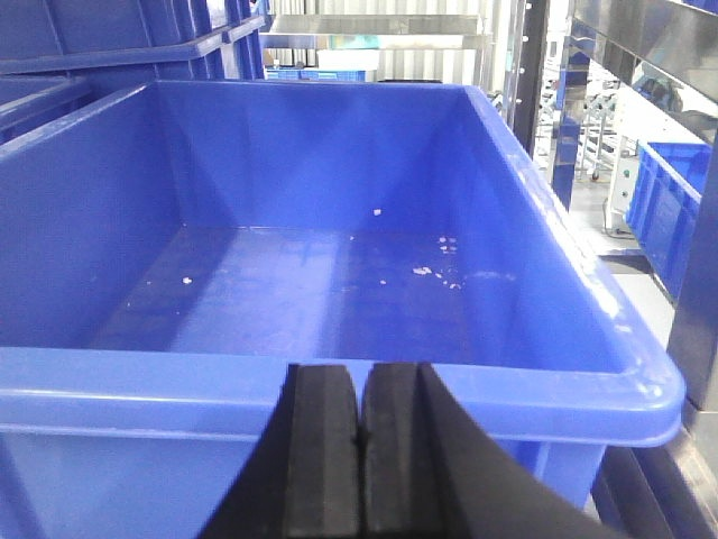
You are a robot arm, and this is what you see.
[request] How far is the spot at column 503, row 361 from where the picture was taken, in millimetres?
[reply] around 352 millimetres
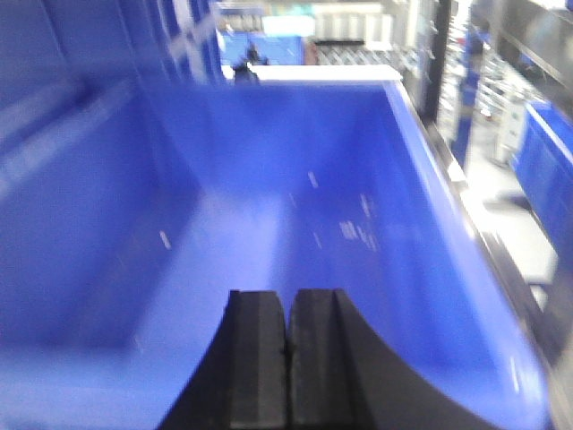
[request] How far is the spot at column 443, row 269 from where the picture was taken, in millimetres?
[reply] around 277 millimetres
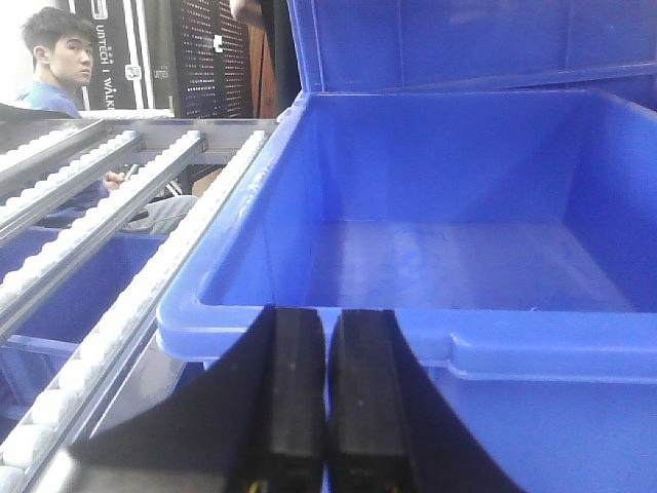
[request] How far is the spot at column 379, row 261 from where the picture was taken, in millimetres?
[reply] around 564 millimetres
